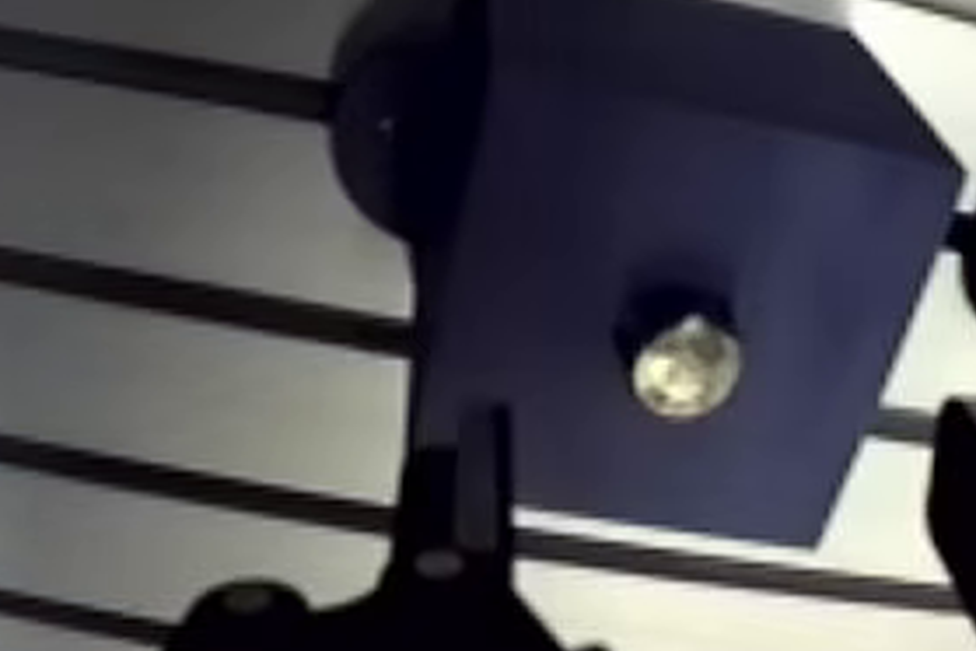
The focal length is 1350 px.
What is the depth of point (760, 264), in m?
0.202
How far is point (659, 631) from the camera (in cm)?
33.3
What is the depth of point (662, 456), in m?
0.219
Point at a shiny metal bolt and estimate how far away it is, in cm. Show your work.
Pixel: (694, 358)
Opposite edges: (650, 407), (727, 331)
Apparent size = √((727 − 650)² + (407 − 331)²) = 108 px
Physical size ≈ 1.6 cm
Depth = focal length × physical size / apparent size = 1350 × 1.6 / 108 = 20.0 cm
